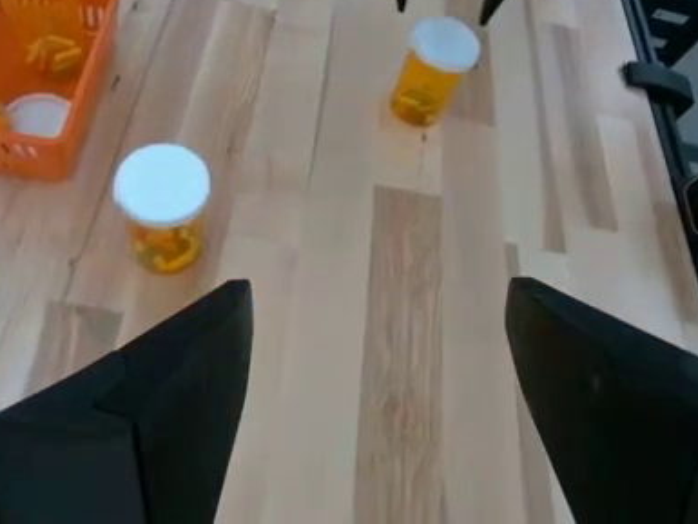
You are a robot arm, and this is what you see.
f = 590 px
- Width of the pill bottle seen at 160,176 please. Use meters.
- 0.037 m
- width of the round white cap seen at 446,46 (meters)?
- Probably around 0.046 m.
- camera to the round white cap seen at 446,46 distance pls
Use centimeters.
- I'd estimate 37.7 cm.
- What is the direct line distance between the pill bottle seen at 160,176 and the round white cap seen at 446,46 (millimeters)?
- roughly 202 mm
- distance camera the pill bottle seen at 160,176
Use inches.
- I'd say 11.2 in.
